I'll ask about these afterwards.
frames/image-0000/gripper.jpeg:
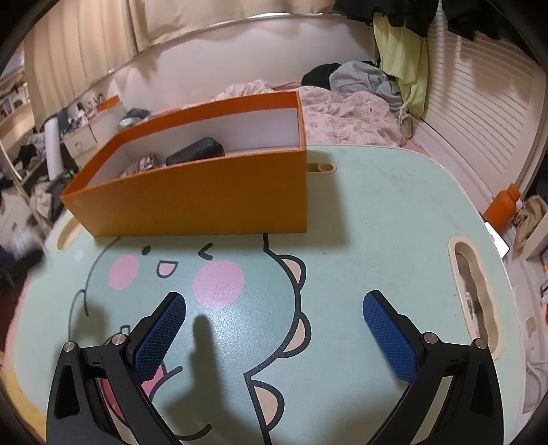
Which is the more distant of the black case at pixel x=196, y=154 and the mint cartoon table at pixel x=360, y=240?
the black case
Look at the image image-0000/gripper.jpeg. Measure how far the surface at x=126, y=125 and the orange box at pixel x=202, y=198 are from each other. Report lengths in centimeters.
163.0cm
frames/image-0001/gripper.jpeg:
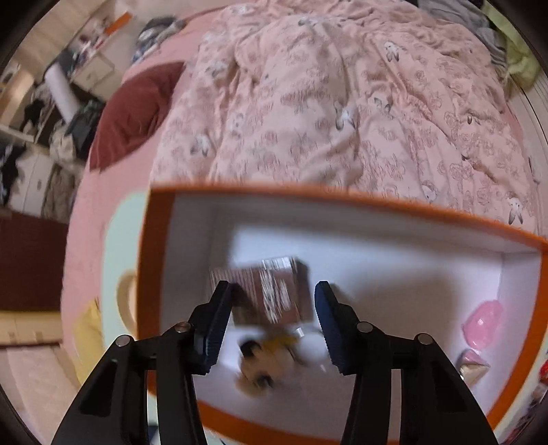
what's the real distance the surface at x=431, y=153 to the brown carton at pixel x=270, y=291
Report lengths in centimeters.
40.9cm
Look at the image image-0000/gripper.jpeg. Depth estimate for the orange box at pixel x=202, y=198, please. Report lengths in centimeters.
12.6cm
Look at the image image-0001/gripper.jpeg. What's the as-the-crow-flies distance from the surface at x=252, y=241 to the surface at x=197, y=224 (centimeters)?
3.9cm
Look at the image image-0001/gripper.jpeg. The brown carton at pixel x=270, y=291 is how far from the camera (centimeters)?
12.1cm
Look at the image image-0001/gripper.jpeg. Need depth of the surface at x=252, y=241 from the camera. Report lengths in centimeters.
14.3cm
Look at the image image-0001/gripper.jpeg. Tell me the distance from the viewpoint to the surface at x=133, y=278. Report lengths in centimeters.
18.5cm
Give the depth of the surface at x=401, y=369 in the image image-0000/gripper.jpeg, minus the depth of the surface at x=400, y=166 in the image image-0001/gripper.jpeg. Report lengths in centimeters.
-22.9cm
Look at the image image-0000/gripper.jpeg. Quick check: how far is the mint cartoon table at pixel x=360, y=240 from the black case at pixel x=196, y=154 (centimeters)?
17.2cm
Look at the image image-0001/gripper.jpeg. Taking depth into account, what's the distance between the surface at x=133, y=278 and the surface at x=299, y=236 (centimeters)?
18.1cm
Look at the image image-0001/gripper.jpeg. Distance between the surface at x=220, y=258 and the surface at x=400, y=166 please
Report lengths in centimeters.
31.3cm
